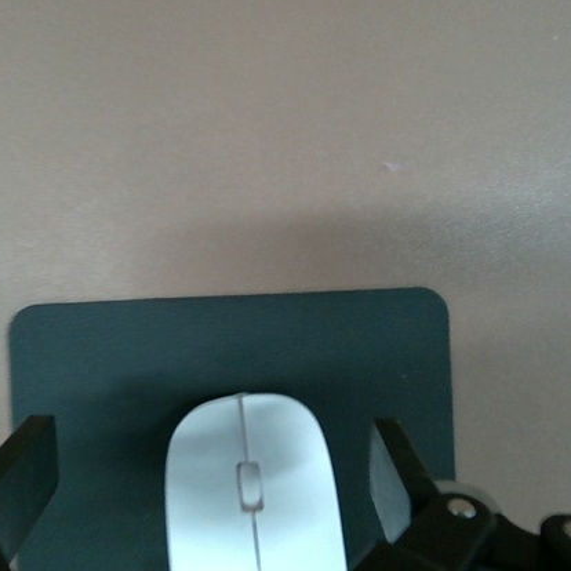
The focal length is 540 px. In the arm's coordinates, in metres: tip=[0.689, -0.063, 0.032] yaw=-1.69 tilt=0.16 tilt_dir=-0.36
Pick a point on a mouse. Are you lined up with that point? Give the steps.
Mouse: pixel (250, 483)
Going straight down, the gripper lands at: (214, 432)
Offset right in the image ≈ 0.012 m
Offset up in the image ≈ -0.016 m
Image right, in the arm's axes = (cos(yaw), sin(yaw)) = (cos(-1.69), sin(-1.69)) = (-0.119, -0.993)
Image up, in the arm's axes = (-sin(yaw), cos(yaw)) = (0.993, -0.119)
Move = offset right * image right + offset up * image up = 0.012 * (-0.119, -0.993) + (-0.016) * (0.993, -0.119) = (-0.017, -0.010) m
New position = tip + move = (0.689, -0.063) + (-0.017, -0.010) = (0.672, -0.073) m
Distance to move = sqrt((-0.017)^2 + (-0.010)^2) = 0.01972 m
Lined up (within 0.02 m)? 0.01972 < 0.02, so yes
